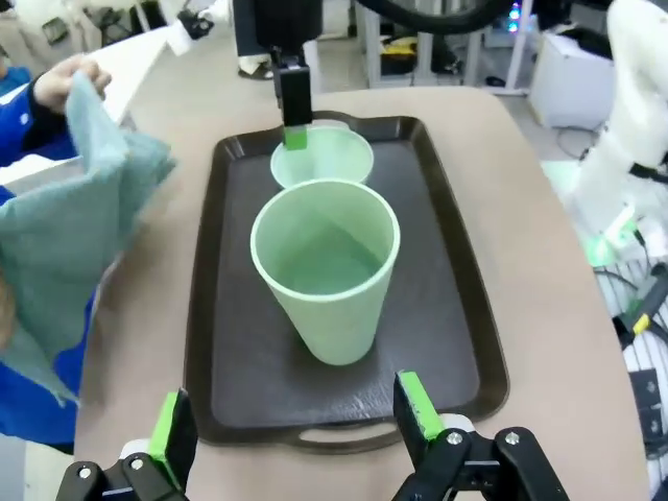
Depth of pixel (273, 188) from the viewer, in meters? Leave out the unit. 0.466
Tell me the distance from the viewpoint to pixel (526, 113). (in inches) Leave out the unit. 74.7
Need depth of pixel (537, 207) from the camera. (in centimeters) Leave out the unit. 42.2
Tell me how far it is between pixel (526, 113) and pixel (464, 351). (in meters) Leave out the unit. 2.104
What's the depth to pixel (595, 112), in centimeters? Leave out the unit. 165.6
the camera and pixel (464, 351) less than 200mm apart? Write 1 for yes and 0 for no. 0
